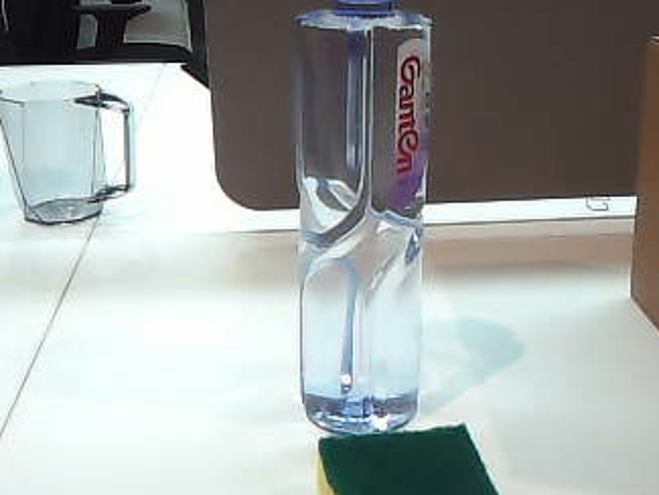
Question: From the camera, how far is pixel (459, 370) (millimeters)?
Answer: 527 millimeters.

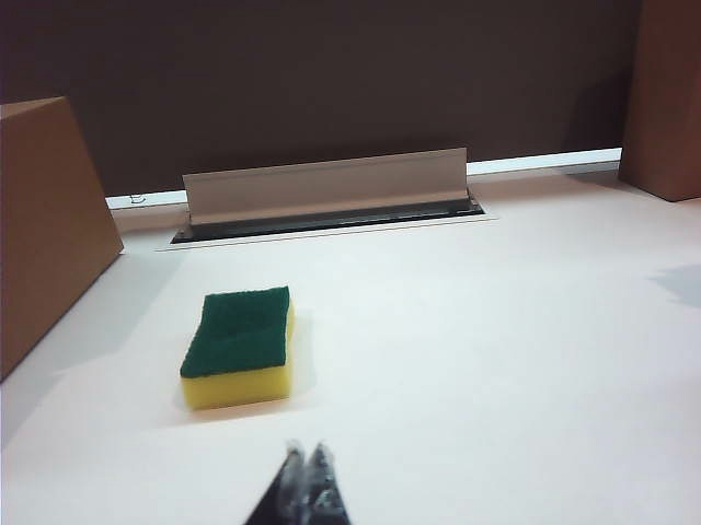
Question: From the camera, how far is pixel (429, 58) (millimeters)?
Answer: 621 millimeters.

